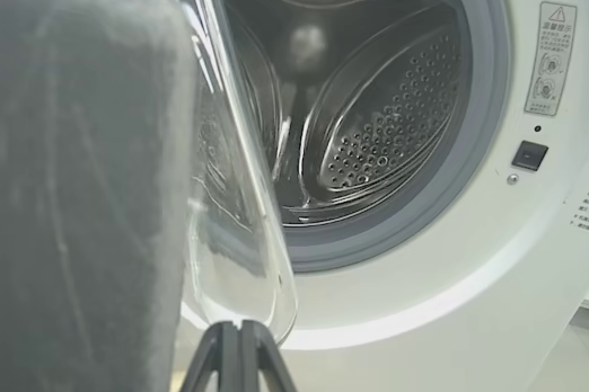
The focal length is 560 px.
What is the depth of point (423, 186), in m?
0.477
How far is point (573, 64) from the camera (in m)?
0.411
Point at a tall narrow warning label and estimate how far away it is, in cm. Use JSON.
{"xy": [556, 58], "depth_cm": 41.1}
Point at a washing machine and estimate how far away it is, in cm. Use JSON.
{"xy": [448, 347], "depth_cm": 52.9}
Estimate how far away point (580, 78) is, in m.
0.413
